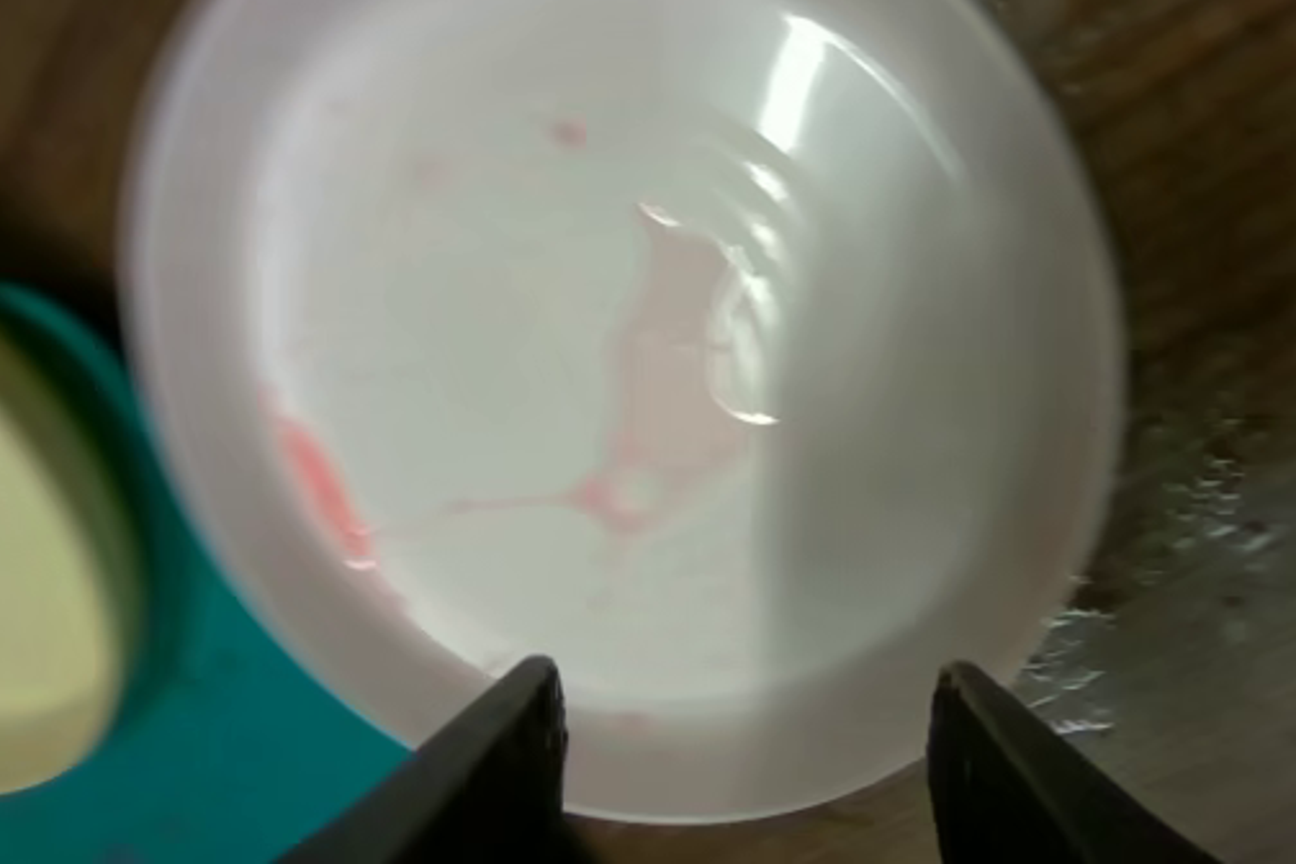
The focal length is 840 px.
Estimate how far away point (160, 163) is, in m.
0.15
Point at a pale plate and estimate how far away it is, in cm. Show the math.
Location: (623, 276)
Opposite edges: (147, 380), (1117, 380)
Size in the image = 1117 - 147 = 970 px
Actual size ≈ 18.5 cm
Depth = focal length * actual size / size in the image = 840 * 18.5 / 970 = 16.0 cm
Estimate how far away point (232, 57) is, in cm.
14.4
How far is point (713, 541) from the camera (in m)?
0.17
